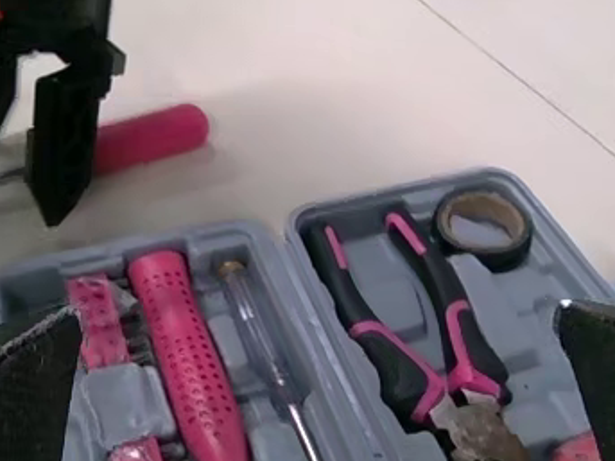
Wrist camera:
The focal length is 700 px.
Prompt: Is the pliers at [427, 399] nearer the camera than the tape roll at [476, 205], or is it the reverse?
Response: The pliers

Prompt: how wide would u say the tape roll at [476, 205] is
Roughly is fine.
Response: Approximately 4 centimeters

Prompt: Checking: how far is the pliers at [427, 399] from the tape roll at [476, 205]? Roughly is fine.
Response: Approximately 11 centimeters

